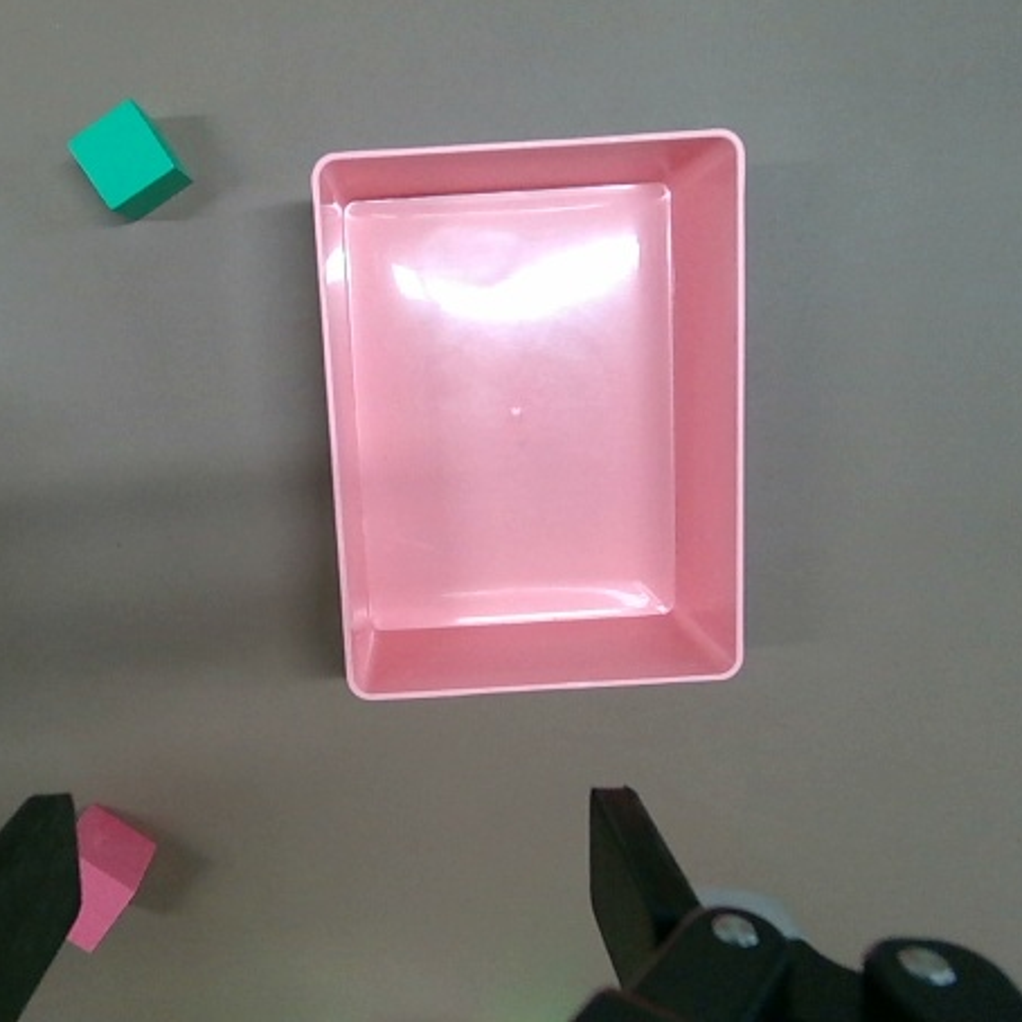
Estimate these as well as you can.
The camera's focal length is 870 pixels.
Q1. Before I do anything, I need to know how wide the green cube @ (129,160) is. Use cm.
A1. 5.5 centimetres

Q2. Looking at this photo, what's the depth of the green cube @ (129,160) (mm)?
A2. 527 millimetres

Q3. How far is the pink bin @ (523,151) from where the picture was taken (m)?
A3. 0.491 metres

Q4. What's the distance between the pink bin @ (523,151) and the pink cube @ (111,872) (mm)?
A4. 544 millimetres

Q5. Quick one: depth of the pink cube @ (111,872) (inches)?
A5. 23.8 inches

